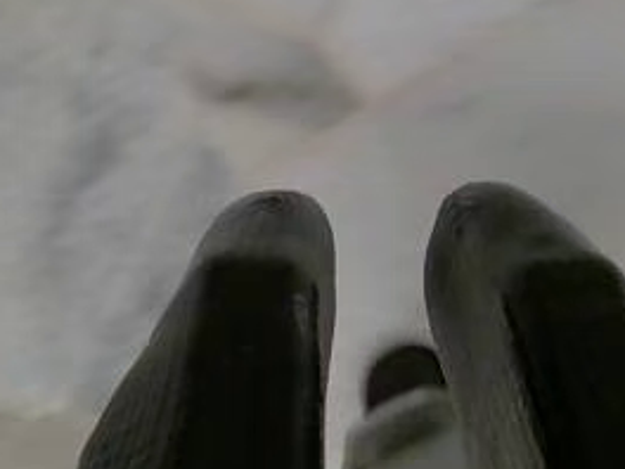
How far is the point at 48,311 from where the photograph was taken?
28.93 inches

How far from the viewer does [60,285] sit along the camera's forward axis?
0.73 m

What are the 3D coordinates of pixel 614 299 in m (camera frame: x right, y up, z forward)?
(0.022, -0.005, 0.071)

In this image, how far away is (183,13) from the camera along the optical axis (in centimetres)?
71.5

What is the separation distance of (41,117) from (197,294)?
0.70 m

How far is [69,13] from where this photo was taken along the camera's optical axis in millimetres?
739

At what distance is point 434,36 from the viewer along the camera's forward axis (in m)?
0.68

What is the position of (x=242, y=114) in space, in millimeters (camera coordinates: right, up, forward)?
(-51, 87, 704)

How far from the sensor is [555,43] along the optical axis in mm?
659

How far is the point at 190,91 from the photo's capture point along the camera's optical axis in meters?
0.71

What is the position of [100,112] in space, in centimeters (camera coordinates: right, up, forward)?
(-15.9, 9.2, 72.5)

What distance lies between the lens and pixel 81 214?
0.73 meters

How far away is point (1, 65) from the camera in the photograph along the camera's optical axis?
0.75m

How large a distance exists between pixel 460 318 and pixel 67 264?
0.68m
